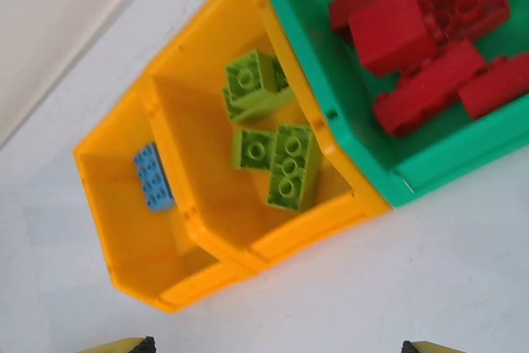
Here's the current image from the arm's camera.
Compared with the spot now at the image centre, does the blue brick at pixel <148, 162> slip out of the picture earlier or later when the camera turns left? later
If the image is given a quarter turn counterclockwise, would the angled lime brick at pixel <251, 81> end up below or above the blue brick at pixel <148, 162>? above
